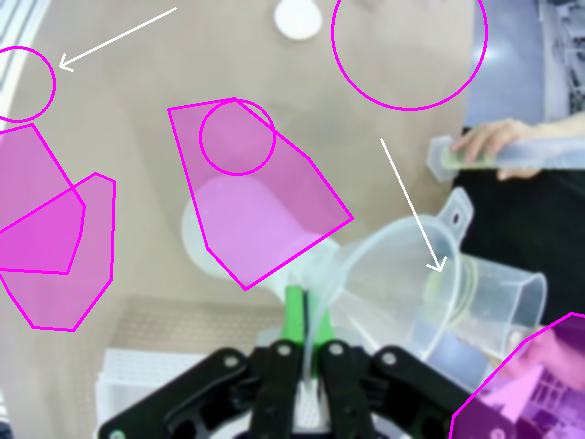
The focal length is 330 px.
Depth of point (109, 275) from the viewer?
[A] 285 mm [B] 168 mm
[A]
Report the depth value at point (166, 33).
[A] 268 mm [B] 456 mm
[A]
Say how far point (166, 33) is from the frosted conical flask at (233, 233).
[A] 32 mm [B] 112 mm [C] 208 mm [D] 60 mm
[C]
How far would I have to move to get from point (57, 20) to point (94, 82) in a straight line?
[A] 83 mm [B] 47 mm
[A]
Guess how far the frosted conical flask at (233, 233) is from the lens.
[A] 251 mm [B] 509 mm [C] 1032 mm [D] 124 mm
[A]
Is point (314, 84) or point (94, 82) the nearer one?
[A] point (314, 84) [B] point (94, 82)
[B]
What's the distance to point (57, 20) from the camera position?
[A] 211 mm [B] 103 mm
[A]
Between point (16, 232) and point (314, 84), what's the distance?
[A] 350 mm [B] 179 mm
[A]
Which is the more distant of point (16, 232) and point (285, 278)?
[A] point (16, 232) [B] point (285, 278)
[A]
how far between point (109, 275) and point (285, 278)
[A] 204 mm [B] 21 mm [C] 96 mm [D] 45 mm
[A]
